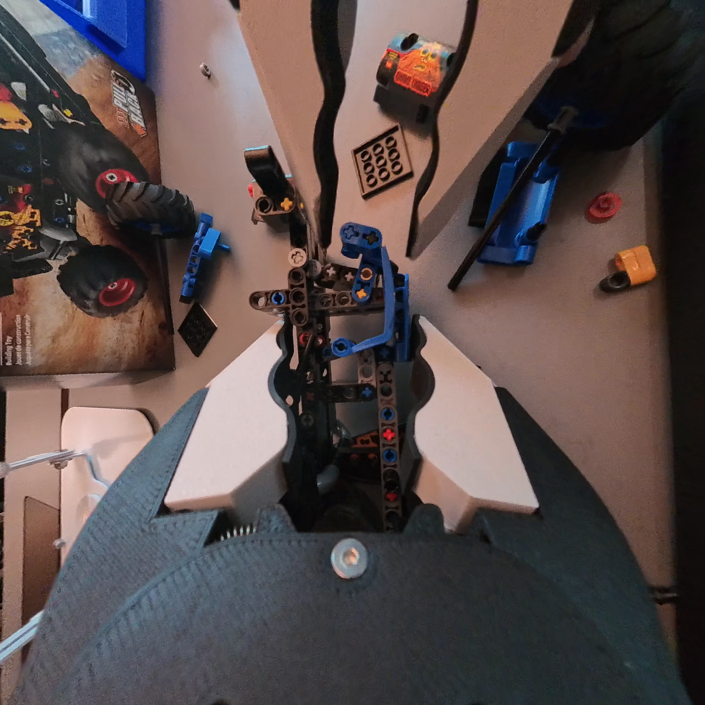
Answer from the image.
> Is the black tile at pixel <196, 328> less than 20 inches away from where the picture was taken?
Yes
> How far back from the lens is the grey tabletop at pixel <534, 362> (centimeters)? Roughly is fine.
That's 14 centimeters.
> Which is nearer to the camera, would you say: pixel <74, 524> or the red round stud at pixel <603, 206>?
The red round stud at pixel <603, 206> is nearer the lens.
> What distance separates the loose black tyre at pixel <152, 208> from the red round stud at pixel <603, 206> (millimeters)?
Roughly 260 millimeters.
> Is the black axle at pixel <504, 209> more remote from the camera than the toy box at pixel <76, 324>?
No
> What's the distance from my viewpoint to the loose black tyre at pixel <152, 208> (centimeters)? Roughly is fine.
I'd say 20 centimeters.
